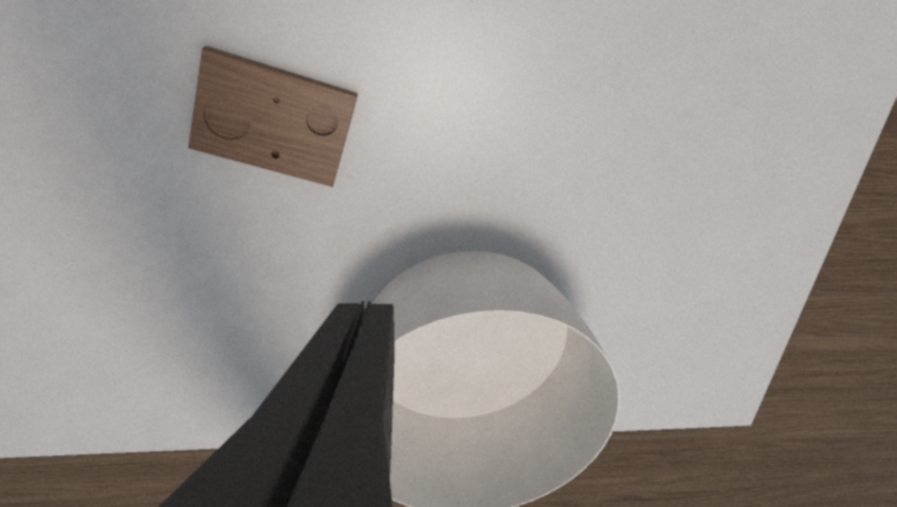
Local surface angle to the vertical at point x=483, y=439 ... 10 degrees
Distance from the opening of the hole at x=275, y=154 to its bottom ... 0.8 cm
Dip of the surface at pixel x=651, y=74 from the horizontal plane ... 0 degrees
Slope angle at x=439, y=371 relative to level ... 0 degrees
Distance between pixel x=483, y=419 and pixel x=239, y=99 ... 39.9 cm
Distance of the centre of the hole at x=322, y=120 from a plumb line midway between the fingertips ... 6.1 cm
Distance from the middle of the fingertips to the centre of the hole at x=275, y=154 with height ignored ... 10.7 cm
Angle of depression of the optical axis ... 59 degrees
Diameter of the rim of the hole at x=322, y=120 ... 2.4 cm
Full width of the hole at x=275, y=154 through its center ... 0.7 cm
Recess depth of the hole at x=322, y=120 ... 0.6 cm
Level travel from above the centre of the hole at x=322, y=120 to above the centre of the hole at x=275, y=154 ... 4.6 cm
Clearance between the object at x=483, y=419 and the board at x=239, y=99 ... 10.1 cm
